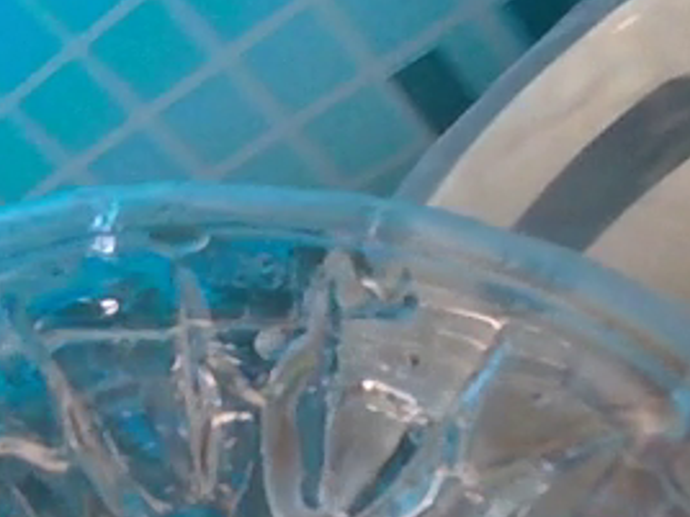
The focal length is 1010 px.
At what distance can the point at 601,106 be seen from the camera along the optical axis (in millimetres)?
301

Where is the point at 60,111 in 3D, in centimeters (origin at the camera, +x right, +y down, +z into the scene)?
(-10.3, -5.3, 36.0)

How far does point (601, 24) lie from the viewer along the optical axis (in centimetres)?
29.2

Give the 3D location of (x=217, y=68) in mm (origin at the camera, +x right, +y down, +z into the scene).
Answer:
(-45, -65, 353)

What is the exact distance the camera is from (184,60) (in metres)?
0.350

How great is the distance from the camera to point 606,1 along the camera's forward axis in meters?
0.295

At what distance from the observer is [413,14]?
0.343 metres

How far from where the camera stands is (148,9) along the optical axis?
33.7 centimetres

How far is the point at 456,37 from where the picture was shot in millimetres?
349

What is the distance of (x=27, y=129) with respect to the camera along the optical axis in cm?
36.5

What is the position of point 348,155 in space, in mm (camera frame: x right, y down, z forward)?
(0, -37, 377)

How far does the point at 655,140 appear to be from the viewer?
31.2 centimetres
